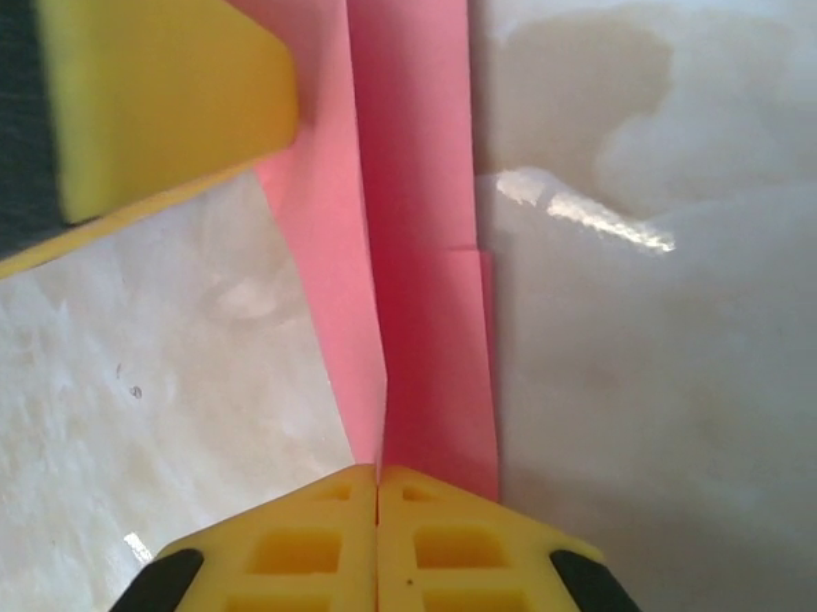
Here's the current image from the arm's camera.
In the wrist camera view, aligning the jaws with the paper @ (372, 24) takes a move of 0.001 m to the left and 0.073 m up.
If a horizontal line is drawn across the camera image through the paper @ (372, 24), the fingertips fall below it.
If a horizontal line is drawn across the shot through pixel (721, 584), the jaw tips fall above it.
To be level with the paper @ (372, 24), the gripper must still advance 0.034 m.
